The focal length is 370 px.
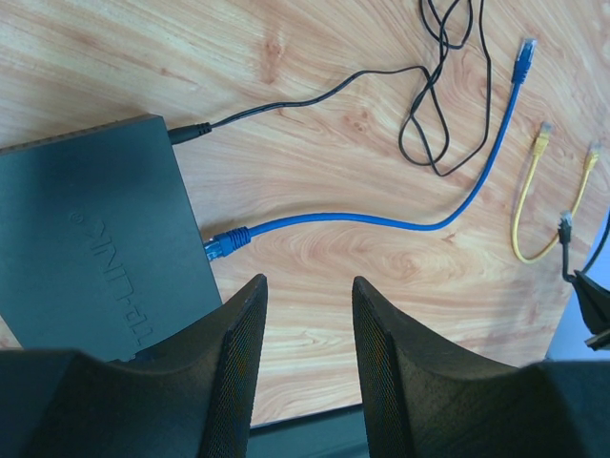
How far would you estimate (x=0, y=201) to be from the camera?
0.514ft

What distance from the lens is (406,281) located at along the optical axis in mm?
393

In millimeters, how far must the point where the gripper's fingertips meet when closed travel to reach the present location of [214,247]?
103

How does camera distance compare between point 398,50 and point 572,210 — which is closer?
point 398,50

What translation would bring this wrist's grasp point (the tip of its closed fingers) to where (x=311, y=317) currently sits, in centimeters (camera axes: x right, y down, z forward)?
(0.1, 5.4, 17.6)

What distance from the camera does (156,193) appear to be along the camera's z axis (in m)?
0.194

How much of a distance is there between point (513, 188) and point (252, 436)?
0.415m

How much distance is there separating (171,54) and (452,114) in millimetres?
263

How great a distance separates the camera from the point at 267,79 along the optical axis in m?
0.238

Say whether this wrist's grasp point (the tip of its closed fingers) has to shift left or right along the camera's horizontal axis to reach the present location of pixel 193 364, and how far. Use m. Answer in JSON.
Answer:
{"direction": "left", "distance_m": 0.019}

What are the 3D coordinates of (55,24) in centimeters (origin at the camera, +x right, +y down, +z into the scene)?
(-11.8, -9.6, 17.0)

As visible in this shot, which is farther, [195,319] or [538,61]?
[538,61]

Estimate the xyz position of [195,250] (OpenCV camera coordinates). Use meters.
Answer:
(-0.067, 0.011, 0.217)

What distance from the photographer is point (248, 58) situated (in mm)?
226

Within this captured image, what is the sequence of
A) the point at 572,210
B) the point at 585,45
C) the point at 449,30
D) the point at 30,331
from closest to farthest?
1. the point at 30,331
2. the point at 449,30
3. the point at 585,45
4. the point at 572,210

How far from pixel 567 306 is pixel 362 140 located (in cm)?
73.7

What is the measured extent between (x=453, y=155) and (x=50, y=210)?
1.120 ft

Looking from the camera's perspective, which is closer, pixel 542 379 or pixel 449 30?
pixel 542 379

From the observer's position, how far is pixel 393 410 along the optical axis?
74 mm

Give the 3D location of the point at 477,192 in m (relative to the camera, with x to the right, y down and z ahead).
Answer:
(0.181, -0.043, 0.406)

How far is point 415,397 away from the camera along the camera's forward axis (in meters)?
0.060

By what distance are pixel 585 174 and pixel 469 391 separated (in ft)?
2.297

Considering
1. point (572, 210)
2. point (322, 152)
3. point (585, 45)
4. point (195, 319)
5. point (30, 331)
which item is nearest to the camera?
point (30, 331)

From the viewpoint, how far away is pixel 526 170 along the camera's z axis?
1.563 ft

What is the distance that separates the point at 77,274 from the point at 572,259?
781 millimetres

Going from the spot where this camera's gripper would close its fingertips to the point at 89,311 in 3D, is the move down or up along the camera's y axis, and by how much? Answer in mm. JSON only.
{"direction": "down", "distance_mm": 21}

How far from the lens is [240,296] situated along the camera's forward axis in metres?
0.116
